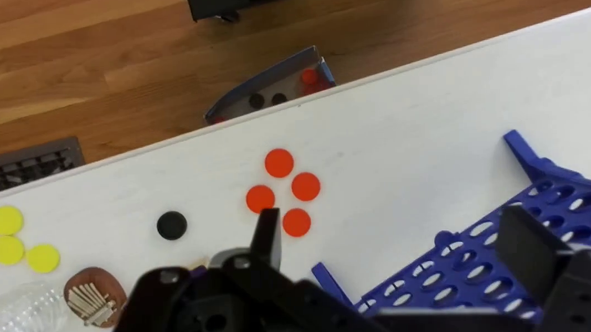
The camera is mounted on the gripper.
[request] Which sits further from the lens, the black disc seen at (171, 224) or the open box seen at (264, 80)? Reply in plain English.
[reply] As for the open box seen at (264, 80) and the black disc seen at (171, 224), the farther away is the open box.
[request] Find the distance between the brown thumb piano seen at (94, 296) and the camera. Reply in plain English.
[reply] The z-distance from the camera to the brown thumb piano seen at (94, 296) is 45.7 centimeters.
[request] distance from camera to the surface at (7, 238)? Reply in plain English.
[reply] The surface at (7, 238) lies at roughly 47.0 centimeters from the camera.
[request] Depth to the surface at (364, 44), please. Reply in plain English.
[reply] The distance between the lens and the surface at (364, 44) is 104.1 centimeters.
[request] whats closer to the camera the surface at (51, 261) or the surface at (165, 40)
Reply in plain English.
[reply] Depth-wise, of the surface at (51, 261) and the surface at (165, 40), the nearer is the surface at (51, 261).
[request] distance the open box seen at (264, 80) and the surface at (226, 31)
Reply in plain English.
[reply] Measured in 3D, the distance from the open box seen at (264, 80) to the surface at (226, 31) is 28.4 centimeters.
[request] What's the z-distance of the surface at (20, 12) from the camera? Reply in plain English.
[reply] In this image, the depth of the surface at (20, 12) is roughly 106.0 centimeters.
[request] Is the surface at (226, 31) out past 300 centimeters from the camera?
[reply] no
